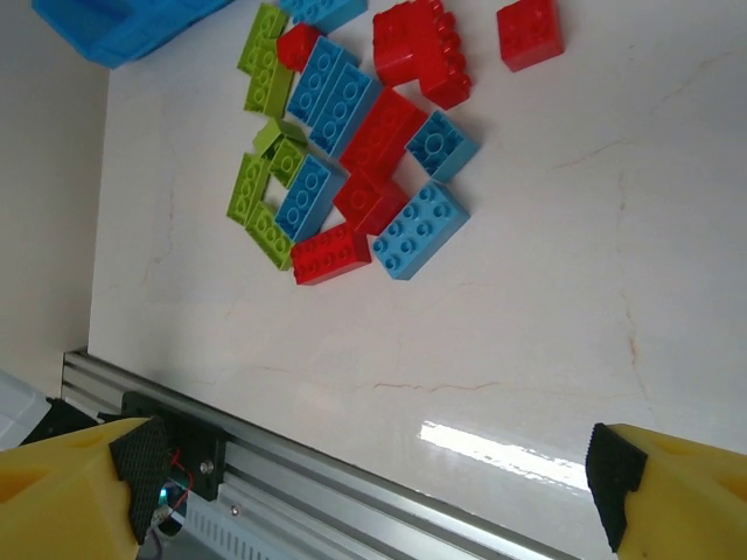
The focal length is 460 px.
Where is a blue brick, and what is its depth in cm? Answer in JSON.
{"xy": [441, 148], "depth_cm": 28.7}
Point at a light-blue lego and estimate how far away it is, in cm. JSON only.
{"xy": [432, 216], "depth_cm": 28.8}
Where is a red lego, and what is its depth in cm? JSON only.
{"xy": [530, 34], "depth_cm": 25.6}
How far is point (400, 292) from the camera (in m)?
0.328
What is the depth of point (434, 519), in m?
0.306
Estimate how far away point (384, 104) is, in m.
0.315
